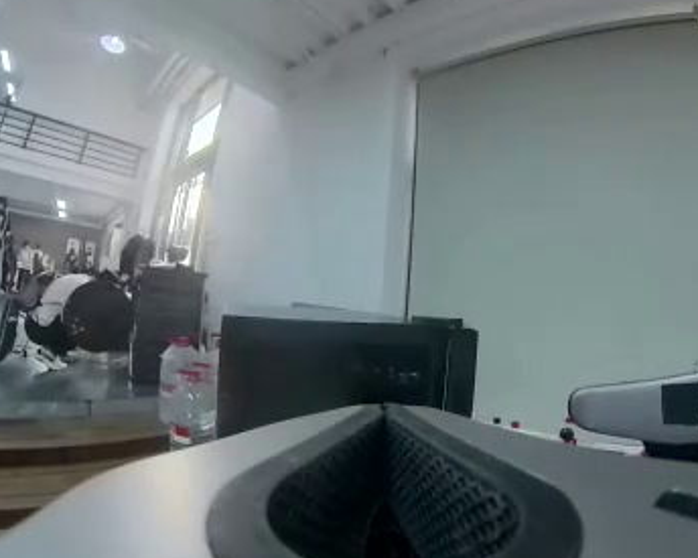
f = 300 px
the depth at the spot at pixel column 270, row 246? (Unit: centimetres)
248.2 centimetres, roughly.
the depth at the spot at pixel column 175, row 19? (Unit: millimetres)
That's 1713 millimetres.
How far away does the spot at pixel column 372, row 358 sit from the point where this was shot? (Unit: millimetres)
Estimated at 538 millimetres.
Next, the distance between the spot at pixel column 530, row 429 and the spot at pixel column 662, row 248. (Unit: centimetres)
Around 114.5 centimetres.
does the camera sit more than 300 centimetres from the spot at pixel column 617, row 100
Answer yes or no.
No
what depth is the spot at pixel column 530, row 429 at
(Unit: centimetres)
138.7 centimetres, roughly.
